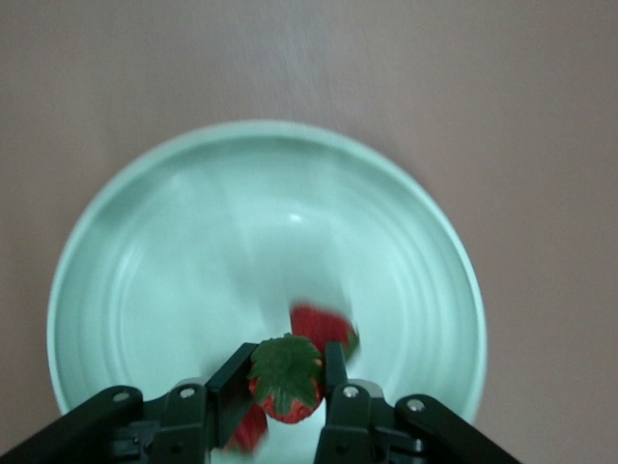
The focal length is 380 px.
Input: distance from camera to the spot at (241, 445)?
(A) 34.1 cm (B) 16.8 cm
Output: (B)
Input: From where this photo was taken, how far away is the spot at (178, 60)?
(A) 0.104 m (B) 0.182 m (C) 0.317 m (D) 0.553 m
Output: (B)
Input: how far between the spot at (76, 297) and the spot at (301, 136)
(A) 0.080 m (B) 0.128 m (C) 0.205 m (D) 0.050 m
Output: (B)
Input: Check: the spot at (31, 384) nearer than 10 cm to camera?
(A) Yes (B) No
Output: (B)
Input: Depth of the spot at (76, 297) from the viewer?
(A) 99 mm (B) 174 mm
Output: (B)
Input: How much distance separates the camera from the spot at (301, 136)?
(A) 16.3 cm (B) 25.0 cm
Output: (A)
